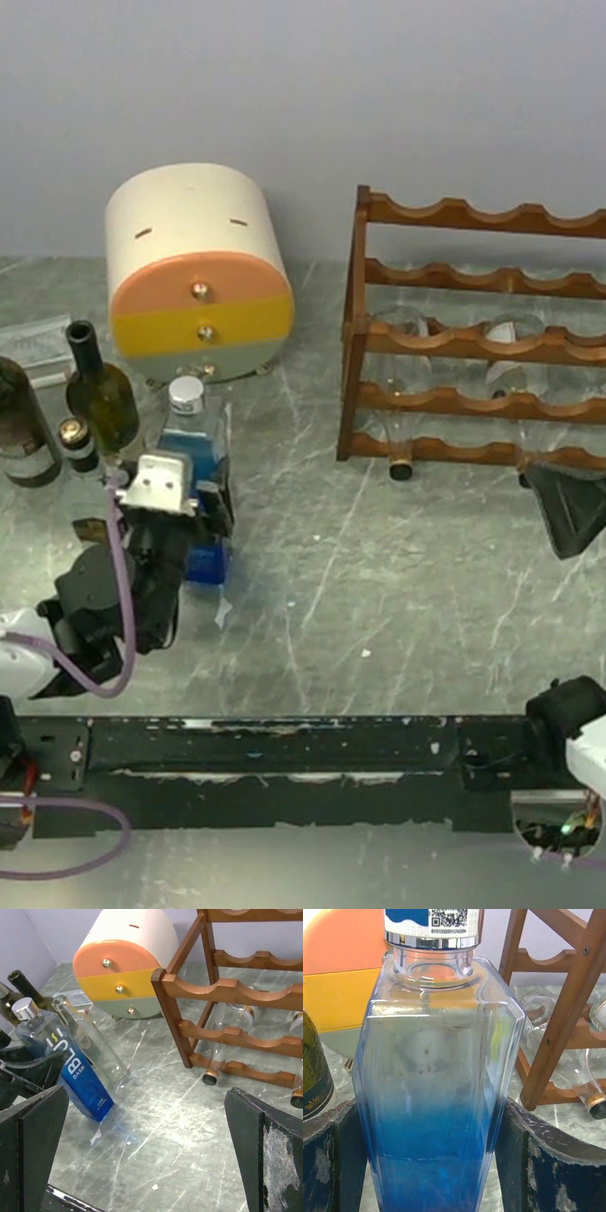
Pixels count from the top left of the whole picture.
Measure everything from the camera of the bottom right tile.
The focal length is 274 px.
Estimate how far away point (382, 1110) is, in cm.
10.1
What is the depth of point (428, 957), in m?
0.088
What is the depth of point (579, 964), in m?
0.266
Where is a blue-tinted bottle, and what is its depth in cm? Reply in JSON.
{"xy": [432, 1066], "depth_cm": 9.2}
